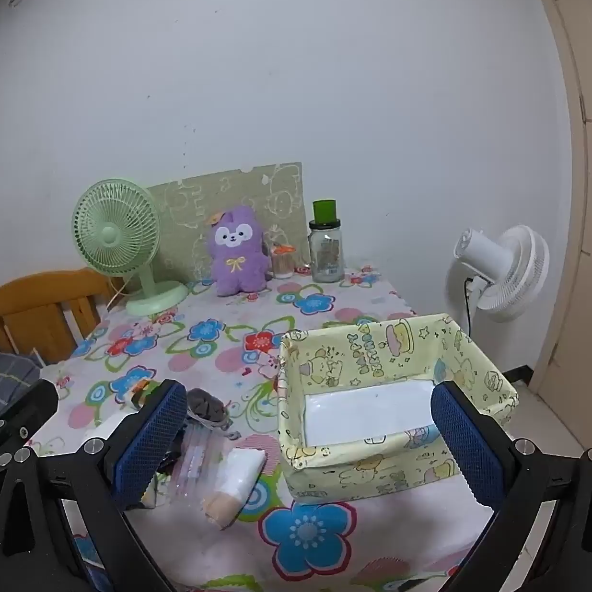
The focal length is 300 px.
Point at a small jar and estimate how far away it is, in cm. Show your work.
Pixel: (325, 239)
Endpoints: (322, 200), (328, 282)
Size in pixels = sqrt((328 - 322)**2 + (282 - 200)**2) = 82 px
Actual size ~ 18.5 cm
Distance from the camera = focal length * actual size / size in pixels = 300 * 18.5 / 82 = 67.7 cm
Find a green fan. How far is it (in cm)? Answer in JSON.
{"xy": [117, 224], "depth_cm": 48.5}
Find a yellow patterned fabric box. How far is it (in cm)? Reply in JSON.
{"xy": [421, 347], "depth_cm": 32.4}
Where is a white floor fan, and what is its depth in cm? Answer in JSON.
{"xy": [508, 265], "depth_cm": 65.1}
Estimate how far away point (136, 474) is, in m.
0.06
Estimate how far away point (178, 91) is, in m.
0.57
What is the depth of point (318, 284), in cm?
67.7
